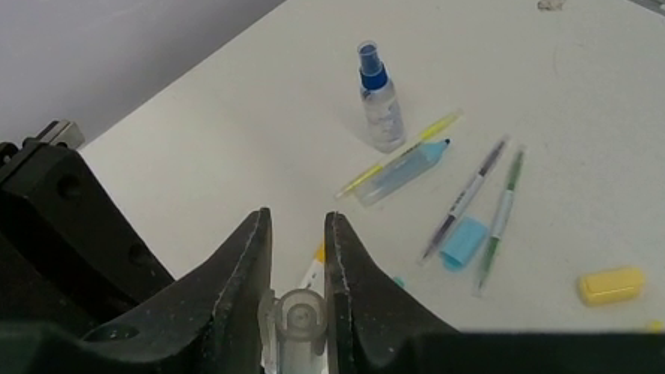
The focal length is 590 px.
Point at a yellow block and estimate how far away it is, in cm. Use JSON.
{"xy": [616, 284], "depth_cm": 44.1}
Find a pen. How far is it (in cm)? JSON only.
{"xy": [464, 199], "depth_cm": 52.5}
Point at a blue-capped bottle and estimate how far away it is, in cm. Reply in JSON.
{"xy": [380, 105], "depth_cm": 52.5}
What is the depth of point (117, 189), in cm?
64.3
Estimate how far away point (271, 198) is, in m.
0.585
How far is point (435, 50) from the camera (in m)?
0.642
